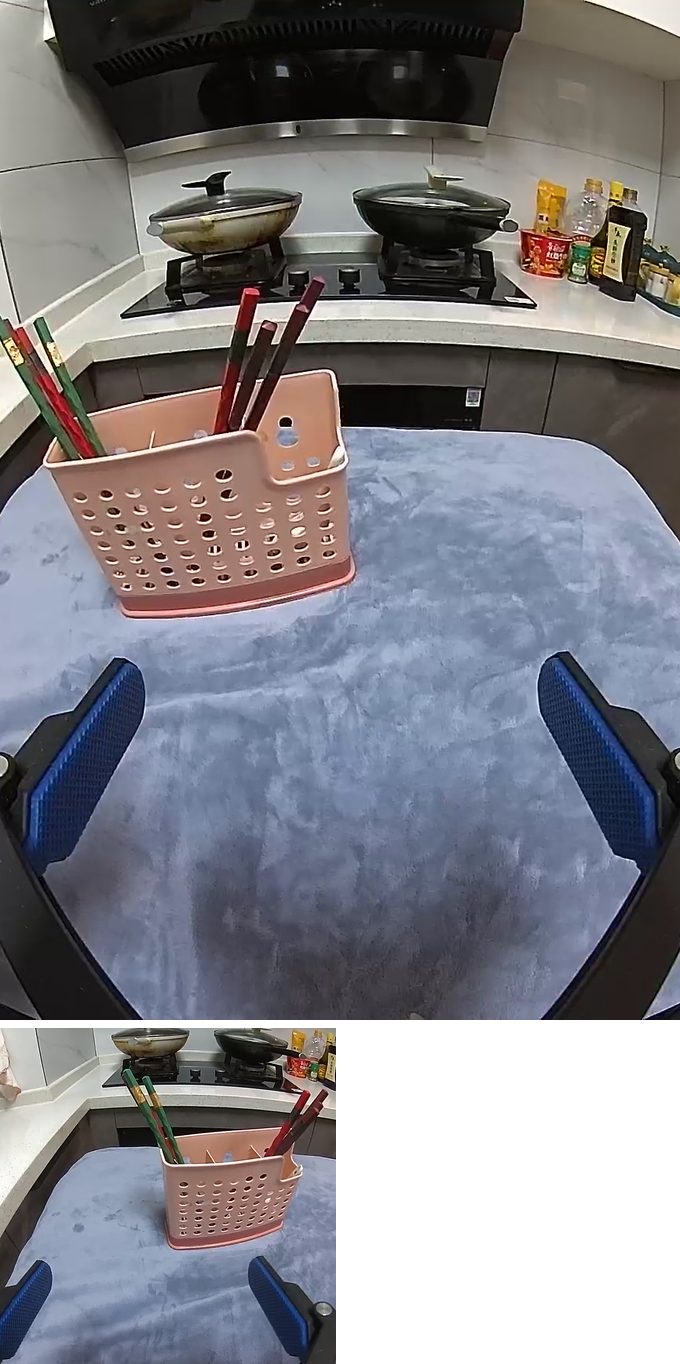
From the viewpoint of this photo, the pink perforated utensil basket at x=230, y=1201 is 28.6 centimetres away.
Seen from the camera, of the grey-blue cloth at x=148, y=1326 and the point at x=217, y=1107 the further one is the point at x=217, y=1107.
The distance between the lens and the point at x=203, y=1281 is 29.5 centimetres.
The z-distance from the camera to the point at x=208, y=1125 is 77.1 centimetres.
